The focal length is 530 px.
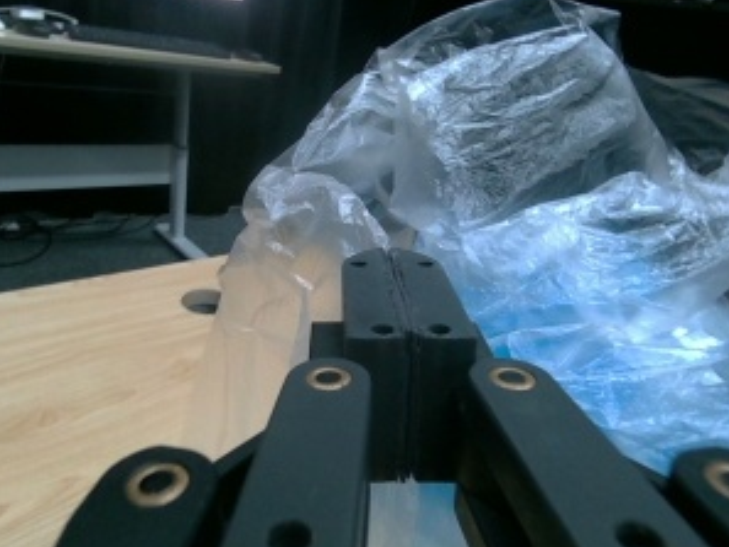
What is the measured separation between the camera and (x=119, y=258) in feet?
5.995

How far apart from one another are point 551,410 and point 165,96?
6.858 feet

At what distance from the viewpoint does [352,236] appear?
0.490 feet

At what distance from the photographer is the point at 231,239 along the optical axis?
2164mm

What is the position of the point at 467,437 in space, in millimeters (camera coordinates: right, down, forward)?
(15, 24, 79)

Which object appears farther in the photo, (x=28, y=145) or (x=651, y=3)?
(x=28, y=145)

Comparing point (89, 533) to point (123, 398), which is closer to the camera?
point (89, 533)

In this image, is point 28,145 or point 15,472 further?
point 28,145

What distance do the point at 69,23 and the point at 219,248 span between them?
906mm

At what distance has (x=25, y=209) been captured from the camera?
6.157 ft

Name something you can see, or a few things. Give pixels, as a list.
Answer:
- plastic bag (551, 217)

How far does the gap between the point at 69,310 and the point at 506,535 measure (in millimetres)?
472

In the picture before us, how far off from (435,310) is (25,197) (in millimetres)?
2185

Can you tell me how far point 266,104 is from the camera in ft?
7.482

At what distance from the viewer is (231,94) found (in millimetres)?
2147

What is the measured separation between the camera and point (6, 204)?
182.7 cm

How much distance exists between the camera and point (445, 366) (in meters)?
0.081

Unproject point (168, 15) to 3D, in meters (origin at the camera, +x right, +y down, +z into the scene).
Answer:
(-0.692, -0.908, 1.818)
